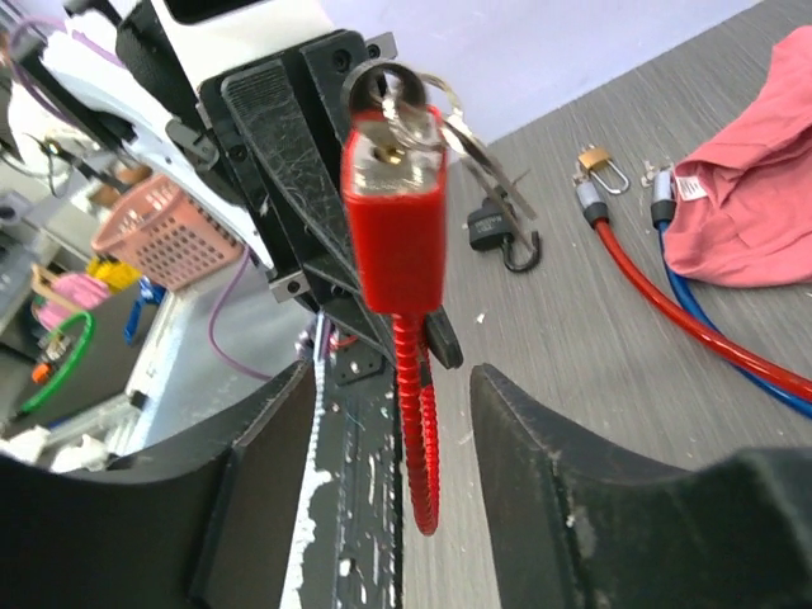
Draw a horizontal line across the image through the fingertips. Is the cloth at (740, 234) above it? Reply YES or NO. YES
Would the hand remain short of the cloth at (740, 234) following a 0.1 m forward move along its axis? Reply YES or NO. YES
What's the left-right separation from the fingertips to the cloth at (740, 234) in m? 0.297 m right
